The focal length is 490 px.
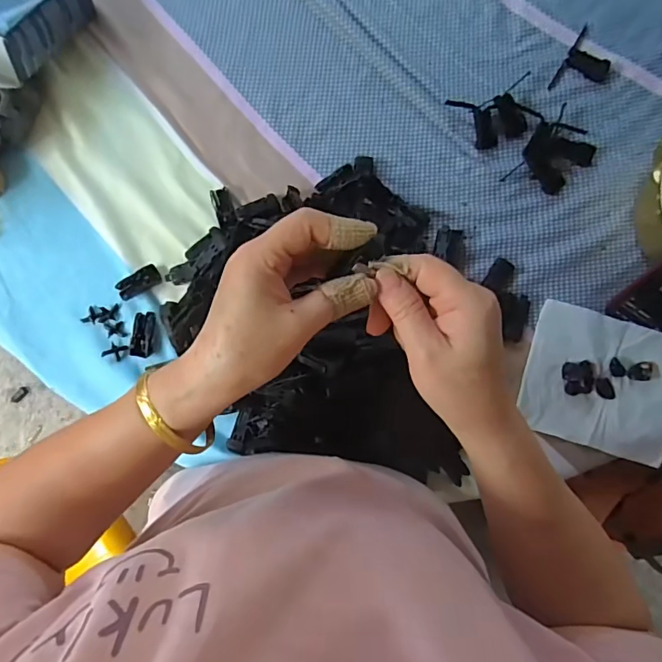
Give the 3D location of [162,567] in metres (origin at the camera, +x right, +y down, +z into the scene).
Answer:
(-0.074, 0.104, 0.214)

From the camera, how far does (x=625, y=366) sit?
1.669ft

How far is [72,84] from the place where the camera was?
0.551 m

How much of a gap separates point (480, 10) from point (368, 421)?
48.3 centimetres

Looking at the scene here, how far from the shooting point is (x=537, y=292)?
0.523 meters

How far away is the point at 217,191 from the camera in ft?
1.736

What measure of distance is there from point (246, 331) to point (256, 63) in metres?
0.438

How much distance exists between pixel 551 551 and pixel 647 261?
1.232 ft

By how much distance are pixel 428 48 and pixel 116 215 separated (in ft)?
1.303

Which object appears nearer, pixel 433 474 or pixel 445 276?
pixel 445 276

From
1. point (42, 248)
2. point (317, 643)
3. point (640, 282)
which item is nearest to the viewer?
point (317, 643)

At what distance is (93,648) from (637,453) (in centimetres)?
51.9

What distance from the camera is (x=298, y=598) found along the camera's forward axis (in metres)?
0.210

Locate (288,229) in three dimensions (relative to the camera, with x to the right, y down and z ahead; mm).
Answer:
(-22, -52, 250)

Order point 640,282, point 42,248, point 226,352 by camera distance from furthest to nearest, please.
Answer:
point 42,248, point 640,282, point 226,352

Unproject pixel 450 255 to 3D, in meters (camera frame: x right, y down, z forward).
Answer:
(0.126, -0.079, 0.513)

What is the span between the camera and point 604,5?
0.561 meters

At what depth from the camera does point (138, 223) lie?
0.532 m

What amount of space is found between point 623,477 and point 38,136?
96.1 cm

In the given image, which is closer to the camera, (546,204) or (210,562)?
(210,562)

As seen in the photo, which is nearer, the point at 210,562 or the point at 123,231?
the point at 210,562

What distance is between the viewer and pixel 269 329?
0.248m

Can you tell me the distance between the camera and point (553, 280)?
524mm
